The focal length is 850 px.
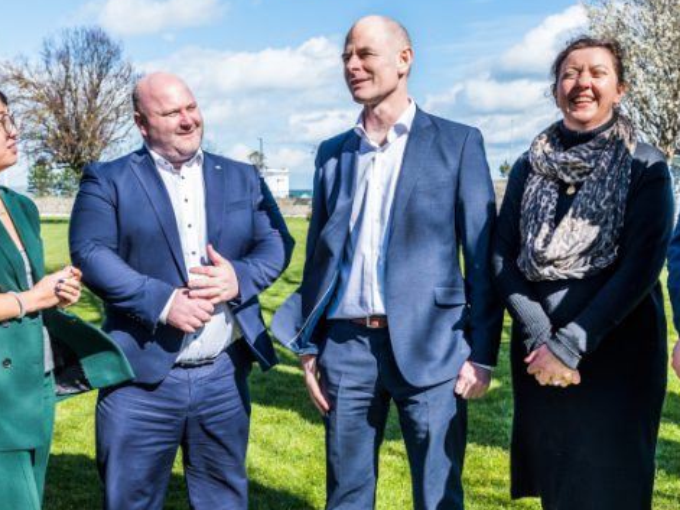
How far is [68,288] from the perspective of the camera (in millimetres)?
3349

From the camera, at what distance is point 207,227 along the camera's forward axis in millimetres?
4114

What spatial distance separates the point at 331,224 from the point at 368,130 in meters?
0.47

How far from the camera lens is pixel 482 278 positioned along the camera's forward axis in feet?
11.7

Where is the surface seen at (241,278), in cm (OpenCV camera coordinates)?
(-47, 11, 401)

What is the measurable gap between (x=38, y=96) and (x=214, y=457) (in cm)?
4230

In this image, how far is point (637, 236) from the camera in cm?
306

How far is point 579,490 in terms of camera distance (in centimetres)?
314

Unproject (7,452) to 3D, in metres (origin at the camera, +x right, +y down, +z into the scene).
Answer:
(-1.31, 0.78, 3.28)

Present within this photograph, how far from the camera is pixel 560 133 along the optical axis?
10.8ft

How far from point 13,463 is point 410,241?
1.85m

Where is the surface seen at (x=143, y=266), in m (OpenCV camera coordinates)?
(-0.93, 0.05, 3.98)

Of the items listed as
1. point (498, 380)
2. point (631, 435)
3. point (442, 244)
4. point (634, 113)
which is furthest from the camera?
point (634, 113)

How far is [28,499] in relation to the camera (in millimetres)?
3298

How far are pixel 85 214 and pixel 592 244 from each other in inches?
90.0

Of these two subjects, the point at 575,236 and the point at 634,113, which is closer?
the point at 575,236

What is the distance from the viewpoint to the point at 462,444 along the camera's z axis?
372 centimetres

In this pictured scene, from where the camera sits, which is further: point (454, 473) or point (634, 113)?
point (634, 113)

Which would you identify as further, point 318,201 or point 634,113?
point 634,113

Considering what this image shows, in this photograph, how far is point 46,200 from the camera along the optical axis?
53.4 meters

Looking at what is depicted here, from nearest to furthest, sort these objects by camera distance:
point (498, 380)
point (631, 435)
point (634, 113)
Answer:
point (631, 435) < point (498, 380) < point (634, 113)

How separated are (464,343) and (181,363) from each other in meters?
1.35

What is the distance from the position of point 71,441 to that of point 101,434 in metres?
3.47
